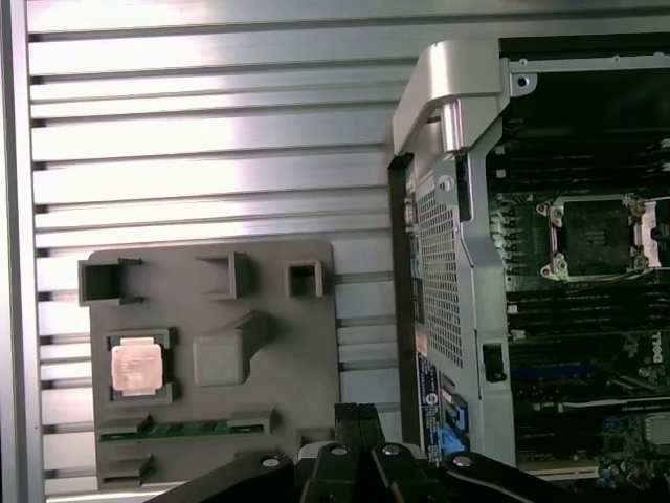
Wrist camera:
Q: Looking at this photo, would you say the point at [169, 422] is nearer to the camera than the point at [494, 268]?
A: No.
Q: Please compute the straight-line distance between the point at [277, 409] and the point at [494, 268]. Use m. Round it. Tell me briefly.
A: Roughly 0.24m.
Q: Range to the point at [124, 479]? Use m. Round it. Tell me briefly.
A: About 0.34m.
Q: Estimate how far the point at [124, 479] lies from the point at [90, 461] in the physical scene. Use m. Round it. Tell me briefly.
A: Roughly 0.05m.
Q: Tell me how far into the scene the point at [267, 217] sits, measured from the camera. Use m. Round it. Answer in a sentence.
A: The depth is 0.38m.
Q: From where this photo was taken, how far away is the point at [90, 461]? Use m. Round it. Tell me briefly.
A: 0.37m or so.
